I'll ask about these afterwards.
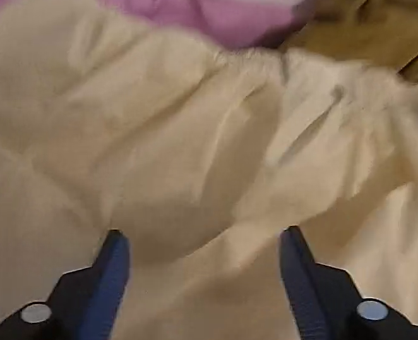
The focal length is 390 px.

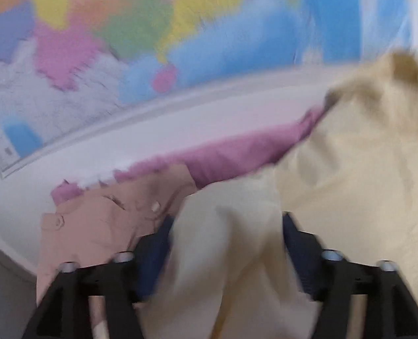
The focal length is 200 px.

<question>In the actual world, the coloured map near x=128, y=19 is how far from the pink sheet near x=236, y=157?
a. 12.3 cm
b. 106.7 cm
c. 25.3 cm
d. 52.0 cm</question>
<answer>c</answer>
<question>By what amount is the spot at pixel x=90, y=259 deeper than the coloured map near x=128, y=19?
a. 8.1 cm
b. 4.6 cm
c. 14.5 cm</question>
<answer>b</answer>
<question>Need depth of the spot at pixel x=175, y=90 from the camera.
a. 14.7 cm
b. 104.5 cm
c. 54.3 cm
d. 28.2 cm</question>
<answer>d</answer>
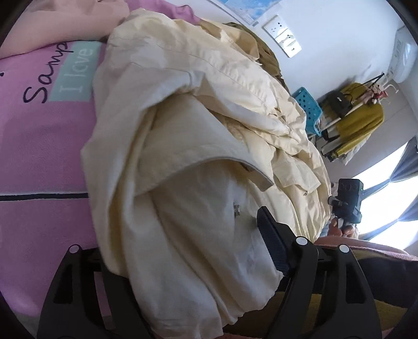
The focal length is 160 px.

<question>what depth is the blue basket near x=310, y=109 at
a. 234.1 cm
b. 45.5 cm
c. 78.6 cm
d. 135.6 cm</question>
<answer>c</answer>
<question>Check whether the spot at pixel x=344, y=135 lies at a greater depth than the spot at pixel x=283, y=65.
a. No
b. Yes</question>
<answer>b</answer>
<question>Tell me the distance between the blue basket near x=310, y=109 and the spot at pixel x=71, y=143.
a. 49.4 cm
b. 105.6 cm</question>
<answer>b</answer>
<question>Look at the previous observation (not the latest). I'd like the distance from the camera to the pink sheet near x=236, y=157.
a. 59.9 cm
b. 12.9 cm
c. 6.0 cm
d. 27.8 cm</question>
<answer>d</answer>
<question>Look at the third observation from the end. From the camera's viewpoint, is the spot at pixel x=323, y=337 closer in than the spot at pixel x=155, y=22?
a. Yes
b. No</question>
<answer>a</answer>
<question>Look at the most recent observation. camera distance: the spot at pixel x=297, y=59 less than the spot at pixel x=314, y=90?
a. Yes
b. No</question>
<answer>a</answer>
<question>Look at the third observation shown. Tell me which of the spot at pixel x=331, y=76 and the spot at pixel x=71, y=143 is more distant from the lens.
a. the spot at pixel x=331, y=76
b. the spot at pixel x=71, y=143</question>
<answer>a</answer>
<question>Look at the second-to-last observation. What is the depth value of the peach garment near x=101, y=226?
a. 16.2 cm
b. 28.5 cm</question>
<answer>b</answer>
